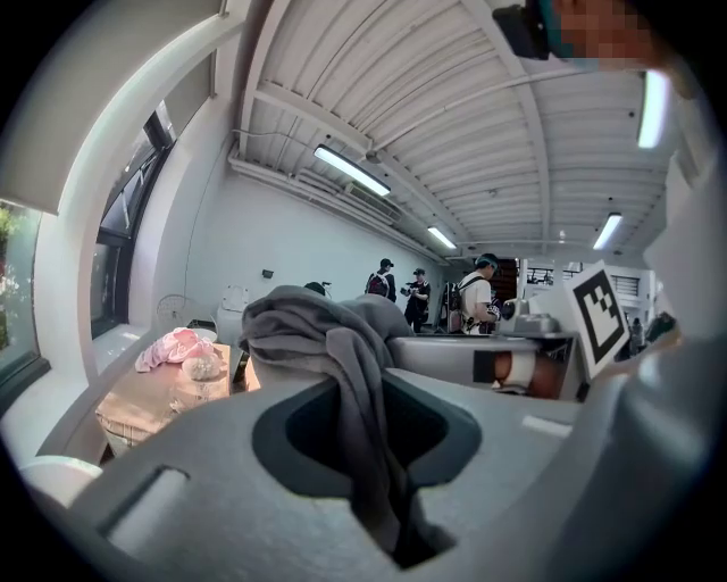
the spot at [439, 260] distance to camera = 532 centimetres
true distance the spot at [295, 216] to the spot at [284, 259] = 83 centimetres
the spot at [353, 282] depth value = 385 centimetres
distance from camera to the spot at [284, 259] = 290 centimetres
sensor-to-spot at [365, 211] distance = 326 centimetres
